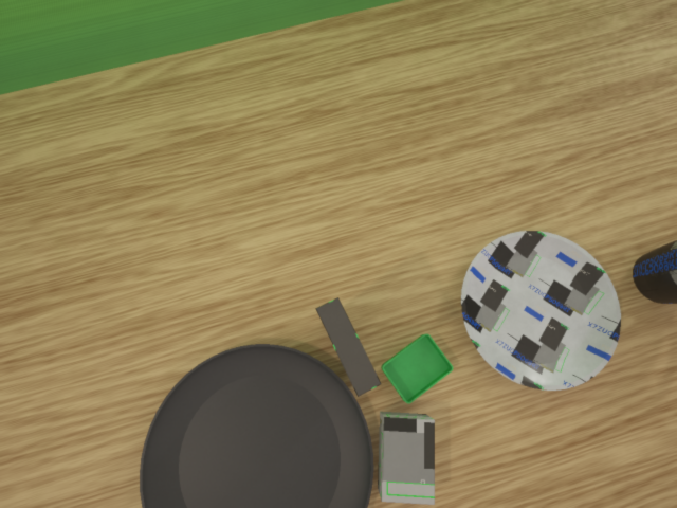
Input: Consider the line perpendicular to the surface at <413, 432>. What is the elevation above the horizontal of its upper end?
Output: About 90 deg
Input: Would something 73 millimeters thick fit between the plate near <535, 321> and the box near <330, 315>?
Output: Yes
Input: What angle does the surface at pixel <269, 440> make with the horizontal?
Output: About 0 deg
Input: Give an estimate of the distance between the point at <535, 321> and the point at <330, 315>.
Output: About 275 millimeters
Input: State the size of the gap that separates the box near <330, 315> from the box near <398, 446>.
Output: About 42 millimeters
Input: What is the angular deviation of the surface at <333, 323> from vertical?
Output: About 90 deg
